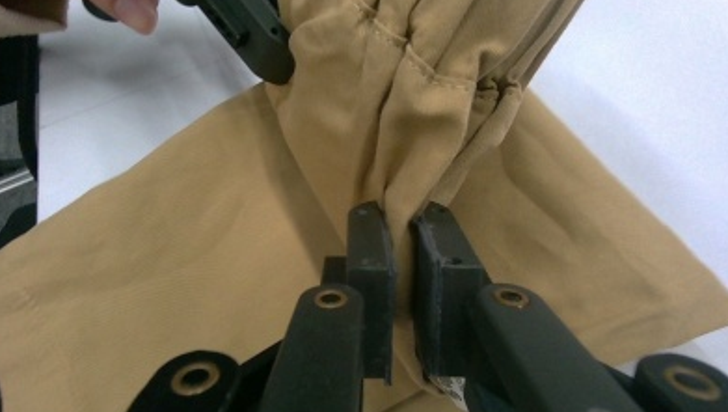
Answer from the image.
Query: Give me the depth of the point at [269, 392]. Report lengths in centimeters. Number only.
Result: 5.0
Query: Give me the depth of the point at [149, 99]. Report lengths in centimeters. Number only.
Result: 23.2
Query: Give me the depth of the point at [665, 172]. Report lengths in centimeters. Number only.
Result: 17.5
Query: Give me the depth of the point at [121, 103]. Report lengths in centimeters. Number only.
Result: 23.2
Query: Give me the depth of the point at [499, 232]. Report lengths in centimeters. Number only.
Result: 16.3
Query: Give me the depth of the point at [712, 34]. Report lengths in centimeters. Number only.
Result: 21.8
